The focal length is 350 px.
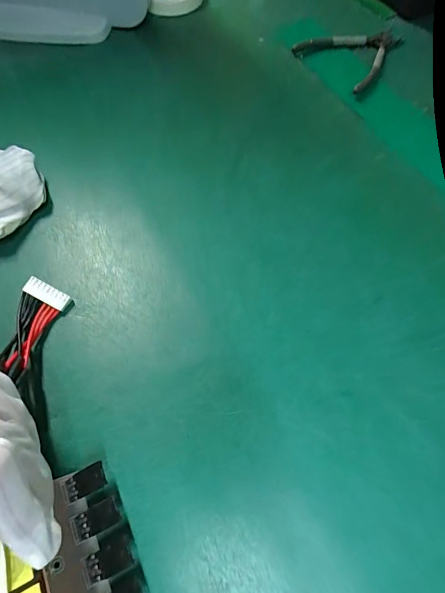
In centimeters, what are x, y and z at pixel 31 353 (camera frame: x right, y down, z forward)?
(-14.9, 4.4, 27.3)

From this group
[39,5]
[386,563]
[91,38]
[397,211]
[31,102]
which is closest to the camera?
[386,563]

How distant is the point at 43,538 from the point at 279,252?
261mm

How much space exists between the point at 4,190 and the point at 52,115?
350mm

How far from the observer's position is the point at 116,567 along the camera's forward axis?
8.11 inches

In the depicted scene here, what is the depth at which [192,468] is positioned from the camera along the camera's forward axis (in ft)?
0.82

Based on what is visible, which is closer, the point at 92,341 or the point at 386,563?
the point at 386,563

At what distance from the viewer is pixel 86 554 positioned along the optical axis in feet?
0.70

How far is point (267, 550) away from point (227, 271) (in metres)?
0.20

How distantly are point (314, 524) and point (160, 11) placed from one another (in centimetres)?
58.3

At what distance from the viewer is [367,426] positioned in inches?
10.24

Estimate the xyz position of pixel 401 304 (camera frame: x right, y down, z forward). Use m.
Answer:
(0.158, 0.007, 0.308)

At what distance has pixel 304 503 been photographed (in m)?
0.24

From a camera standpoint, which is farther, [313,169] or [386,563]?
[313,169]

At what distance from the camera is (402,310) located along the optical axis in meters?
0.31

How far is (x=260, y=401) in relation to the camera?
0.27 meters

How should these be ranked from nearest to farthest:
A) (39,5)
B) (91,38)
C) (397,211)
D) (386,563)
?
1. (386,563)
2. (397,211)
3. (39,5)
4. (91,38)

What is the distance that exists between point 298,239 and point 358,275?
0.06 metres

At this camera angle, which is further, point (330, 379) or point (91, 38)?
point (91, 38)

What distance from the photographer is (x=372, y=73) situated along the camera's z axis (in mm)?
425

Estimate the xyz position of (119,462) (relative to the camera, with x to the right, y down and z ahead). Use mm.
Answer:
(-73, 116, 245)

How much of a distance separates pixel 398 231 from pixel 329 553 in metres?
0.28

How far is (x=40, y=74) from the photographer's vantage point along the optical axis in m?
0.49
